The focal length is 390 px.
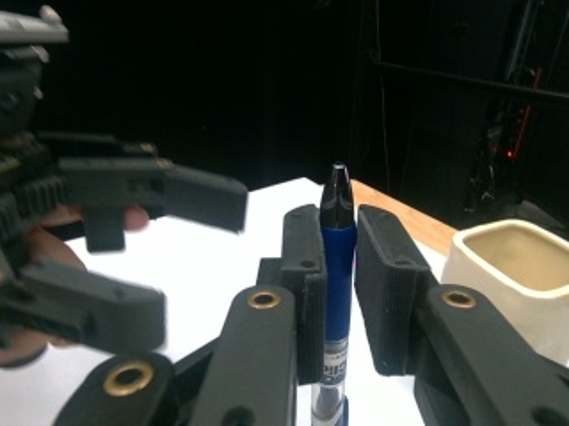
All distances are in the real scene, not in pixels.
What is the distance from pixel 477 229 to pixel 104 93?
39.41 inches

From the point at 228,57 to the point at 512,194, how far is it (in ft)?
5.293

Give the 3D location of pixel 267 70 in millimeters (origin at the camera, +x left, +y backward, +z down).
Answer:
(54, -1263, -468)

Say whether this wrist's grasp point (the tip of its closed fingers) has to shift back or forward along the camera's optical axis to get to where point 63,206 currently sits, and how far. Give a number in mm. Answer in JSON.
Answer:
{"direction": "forward", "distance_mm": 72}

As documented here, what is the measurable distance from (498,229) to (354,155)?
48.24 inches

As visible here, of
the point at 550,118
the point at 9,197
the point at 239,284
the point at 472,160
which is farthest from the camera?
the point at 550,118

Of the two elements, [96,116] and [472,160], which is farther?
[472,160]

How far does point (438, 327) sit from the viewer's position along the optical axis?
61 millimetres

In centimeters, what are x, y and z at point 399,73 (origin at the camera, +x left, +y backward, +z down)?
(-36.9, -122.6, -44.8)

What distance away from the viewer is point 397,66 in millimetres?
1227

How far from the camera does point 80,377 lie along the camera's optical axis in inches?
11.52

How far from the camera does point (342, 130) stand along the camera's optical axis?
1.481 m

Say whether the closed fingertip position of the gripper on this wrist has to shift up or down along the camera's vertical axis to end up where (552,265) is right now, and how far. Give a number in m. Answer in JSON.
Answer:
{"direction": "down", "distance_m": 0.033}

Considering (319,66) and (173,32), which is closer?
(173,32)

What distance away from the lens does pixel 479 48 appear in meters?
1.289

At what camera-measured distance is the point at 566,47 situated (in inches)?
63.19

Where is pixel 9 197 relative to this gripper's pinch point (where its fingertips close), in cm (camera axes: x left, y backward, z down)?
(12.1, -4.4, -1.2)

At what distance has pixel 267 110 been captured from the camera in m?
1.317

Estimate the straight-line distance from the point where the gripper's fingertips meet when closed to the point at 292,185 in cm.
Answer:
51.4

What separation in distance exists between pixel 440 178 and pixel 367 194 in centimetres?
99.7

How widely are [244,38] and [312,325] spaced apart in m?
1.248

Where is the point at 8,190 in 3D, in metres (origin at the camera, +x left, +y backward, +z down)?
(0.113, -0.160, -0.009)

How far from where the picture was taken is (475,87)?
1052 millimetres

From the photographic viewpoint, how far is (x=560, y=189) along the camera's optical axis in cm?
165.5

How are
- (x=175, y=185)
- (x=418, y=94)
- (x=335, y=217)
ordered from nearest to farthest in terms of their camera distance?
1. (x=335, y=217)
2. (x=175, y=185)
3. (x=418, y=94)

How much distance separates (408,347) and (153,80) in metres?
1.134
